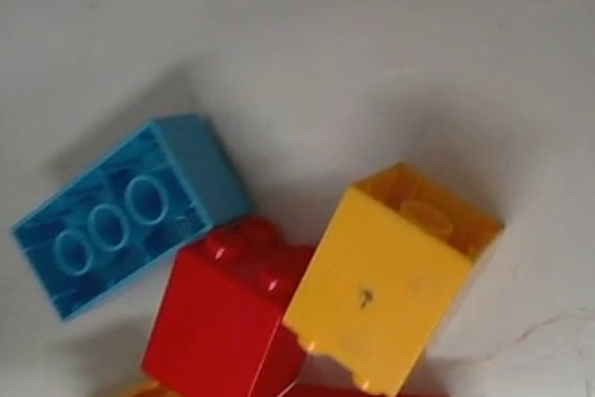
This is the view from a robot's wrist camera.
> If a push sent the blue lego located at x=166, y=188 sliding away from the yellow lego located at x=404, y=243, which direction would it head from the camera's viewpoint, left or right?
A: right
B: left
B
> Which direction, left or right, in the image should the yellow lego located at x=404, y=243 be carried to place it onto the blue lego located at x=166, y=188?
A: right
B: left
B
